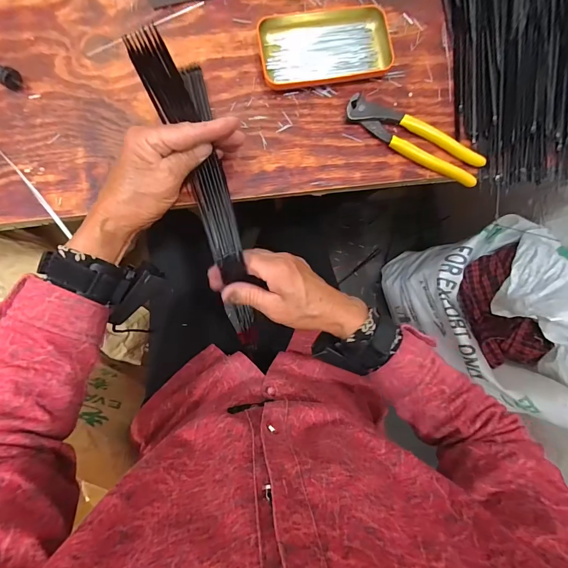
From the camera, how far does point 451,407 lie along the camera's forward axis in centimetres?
32.3

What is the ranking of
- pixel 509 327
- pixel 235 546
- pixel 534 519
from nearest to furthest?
pixel 235 546 → pixel 534 519 → pixel 509 327

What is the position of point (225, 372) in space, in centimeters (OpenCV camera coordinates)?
(-8.2, 12.5, 46.7)

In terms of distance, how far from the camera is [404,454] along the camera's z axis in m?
0.274

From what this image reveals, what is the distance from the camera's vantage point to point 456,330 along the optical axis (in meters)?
0.761

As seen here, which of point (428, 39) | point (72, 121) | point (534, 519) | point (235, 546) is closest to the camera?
point (235, 546)

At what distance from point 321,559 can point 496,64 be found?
497 mm

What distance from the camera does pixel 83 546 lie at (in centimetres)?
19.2

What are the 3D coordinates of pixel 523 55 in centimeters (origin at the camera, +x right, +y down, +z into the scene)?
(27.3, -26.0, 37.7)

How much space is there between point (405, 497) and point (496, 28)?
494 millimetres

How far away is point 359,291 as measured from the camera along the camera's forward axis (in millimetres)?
1171

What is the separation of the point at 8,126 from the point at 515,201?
41.13 inches

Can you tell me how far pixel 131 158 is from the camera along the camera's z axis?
0.286m

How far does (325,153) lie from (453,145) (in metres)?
0.145

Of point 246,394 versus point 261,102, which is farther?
point 246,394

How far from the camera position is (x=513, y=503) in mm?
248

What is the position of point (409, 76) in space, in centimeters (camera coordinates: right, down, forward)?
(14.8, -24.5, 39.0)

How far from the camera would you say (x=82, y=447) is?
0.450m

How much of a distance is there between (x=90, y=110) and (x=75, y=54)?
66 millimetres

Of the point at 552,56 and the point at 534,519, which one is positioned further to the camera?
the point at 552,56

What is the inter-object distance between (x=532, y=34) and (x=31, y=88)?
56.1 centimetres

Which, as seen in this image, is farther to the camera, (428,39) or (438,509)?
(428,39)

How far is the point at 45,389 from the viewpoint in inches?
10.84
